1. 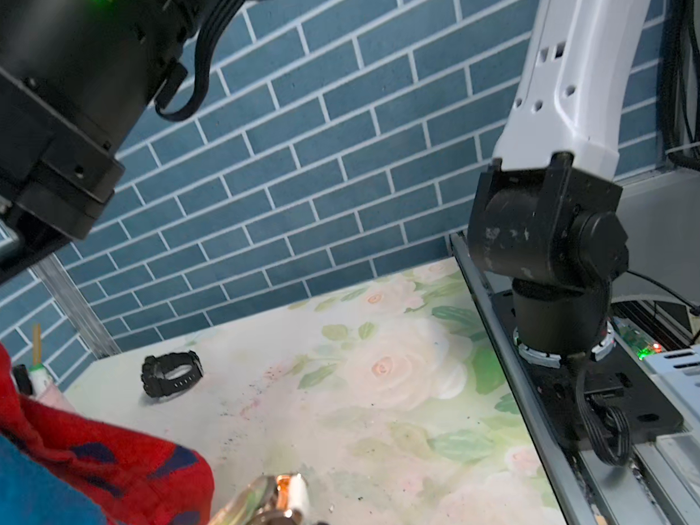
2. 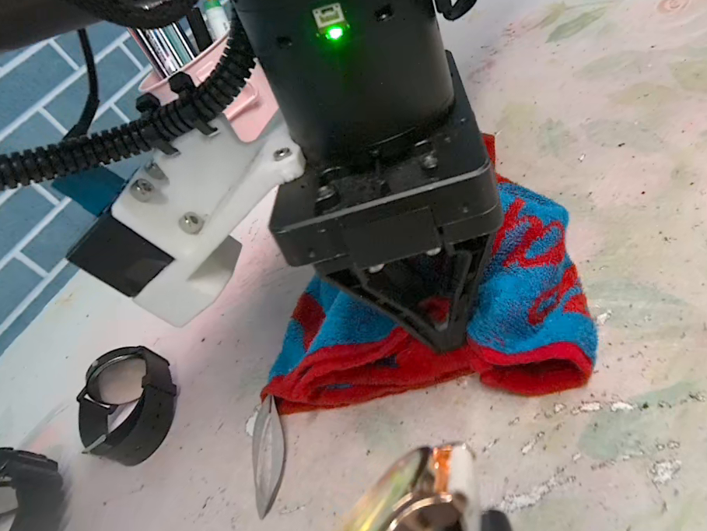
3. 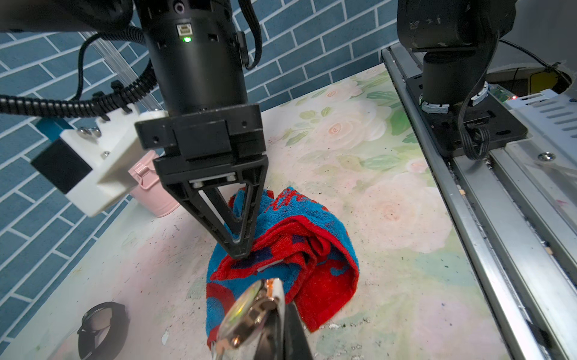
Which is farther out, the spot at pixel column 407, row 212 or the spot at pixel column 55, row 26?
The spot at pixel column 407, row 212
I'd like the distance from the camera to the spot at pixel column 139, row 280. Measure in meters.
0.313 metres
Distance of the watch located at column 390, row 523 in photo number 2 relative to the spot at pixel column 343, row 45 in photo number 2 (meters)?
0.106 metres
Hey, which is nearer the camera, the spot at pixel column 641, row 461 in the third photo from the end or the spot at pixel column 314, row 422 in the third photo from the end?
The spot at pixel column 641, row 461 in the third photo from the end
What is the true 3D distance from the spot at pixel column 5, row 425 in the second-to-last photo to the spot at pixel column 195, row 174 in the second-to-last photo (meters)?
0.366 metres
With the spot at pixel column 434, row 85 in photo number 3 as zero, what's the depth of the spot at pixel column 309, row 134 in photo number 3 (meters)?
0.138 metres
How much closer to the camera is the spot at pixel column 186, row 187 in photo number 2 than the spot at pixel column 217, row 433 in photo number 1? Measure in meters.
0.186 metres
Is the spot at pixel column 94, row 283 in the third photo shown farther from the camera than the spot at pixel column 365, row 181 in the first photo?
No
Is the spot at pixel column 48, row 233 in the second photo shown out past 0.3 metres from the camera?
Yes
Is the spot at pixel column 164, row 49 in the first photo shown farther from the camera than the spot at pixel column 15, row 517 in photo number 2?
No
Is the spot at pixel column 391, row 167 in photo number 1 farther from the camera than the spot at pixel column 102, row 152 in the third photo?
Yes
